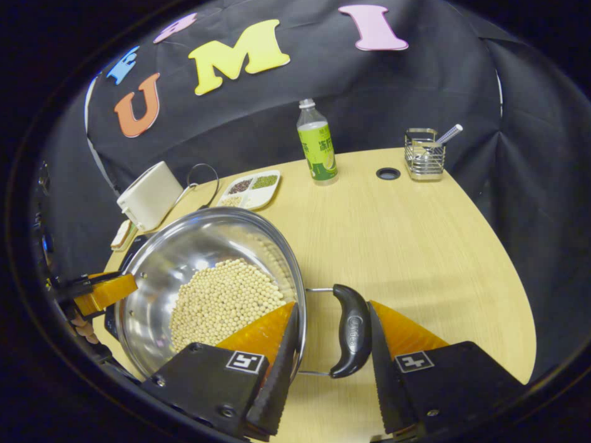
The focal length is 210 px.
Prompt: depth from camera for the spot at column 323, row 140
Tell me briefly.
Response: About 36.6 centimeters from the camera.

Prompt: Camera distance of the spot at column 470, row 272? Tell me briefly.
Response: Somewhere near 18.5 centimeters.

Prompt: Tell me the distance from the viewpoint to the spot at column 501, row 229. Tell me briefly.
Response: 52.3 centimeters from the camera.

